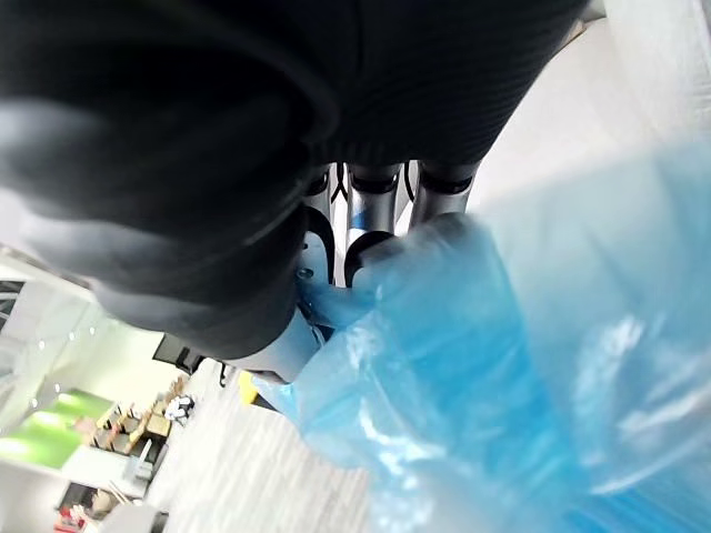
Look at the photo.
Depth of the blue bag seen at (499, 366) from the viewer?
Around 10.6 cm
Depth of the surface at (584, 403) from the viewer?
Around 10.2 cm
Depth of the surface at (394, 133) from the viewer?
Around 6.6 cm
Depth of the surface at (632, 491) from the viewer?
Around 10.1 cm
